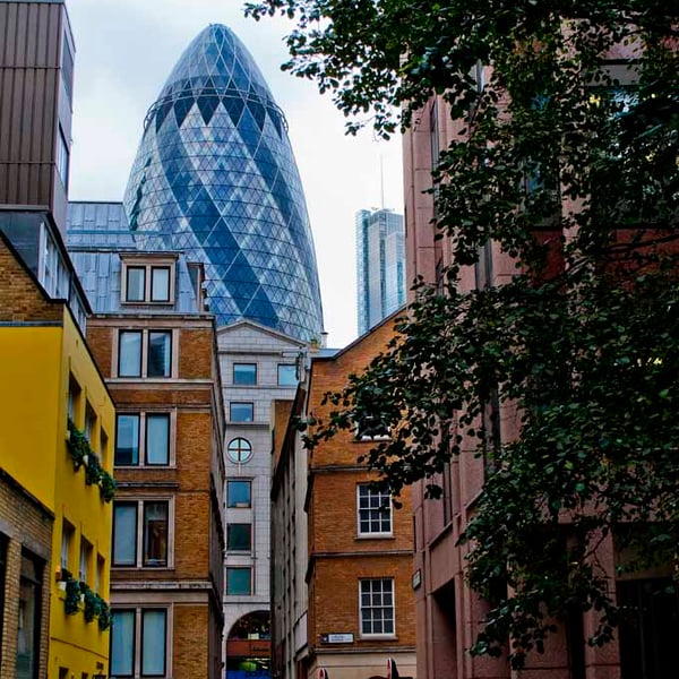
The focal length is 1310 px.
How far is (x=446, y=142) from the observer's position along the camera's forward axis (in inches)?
1153

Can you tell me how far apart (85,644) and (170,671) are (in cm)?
1596

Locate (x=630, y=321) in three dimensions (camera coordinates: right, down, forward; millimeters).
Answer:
(3267, -197, 14727)

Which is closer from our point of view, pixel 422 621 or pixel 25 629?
pixel 25 629

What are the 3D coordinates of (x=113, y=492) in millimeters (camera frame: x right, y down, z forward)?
(-5951, 4042, 34625)

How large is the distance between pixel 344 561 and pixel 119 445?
951cm

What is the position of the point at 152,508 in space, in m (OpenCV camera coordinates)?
(-6.90, 6.23, 48.38)

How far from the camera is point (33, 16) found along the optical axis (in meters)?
35.5

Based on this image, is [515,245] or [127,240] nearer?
[515,245]

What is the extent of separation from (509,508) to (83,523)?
58.0ft

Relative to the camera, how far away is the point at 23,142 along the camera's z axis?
34188 mm

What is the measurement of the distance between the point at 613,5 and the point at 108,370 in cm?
3788

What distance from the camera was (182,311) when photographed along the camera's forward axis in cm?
5125

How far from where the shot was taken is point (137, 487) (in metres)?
48.2

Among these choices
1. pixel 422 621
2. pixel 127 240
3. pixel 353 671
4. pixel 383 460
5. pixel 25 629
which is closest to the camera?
pixel 383 460

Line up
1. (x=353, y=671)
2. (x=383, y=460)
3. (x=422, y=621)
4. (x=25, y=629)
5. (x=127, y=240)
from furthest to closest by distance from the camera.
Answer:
(x=127, y=240) → (x=353, y=671) → (x=422, y=621) → (x=25, y=629) → (x=383, y=460)

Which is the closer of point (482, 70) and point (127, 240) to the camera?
point (482, 70)

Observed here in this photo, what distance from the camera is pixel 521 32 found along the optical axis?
49.9 feet

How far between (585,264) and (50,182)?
67.9 ft

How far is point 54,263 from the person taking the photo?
1300 inches

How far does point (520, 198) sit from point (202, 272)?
4253 centimetres

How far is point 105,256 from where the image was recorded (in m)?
53.6

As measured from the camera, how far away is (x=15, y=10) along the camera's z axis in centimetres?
3541
